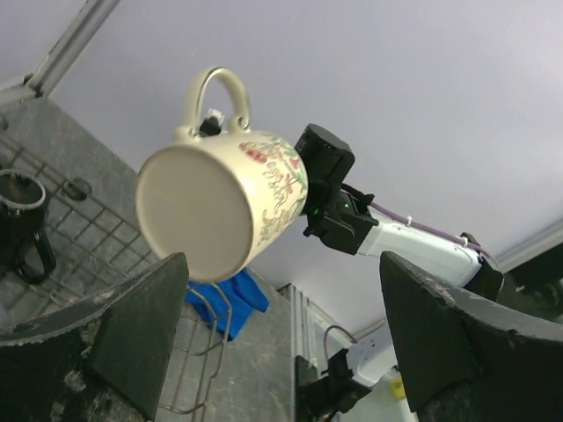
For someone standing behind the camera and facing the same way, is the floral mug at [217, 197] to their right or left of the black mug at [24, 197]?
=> right
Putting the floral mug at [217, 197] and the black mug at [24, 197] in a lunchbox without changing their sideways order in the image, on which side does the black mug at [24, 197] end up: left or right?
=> left
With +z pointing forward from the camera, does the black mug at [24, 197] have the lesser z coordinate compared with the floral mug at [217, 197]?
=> no
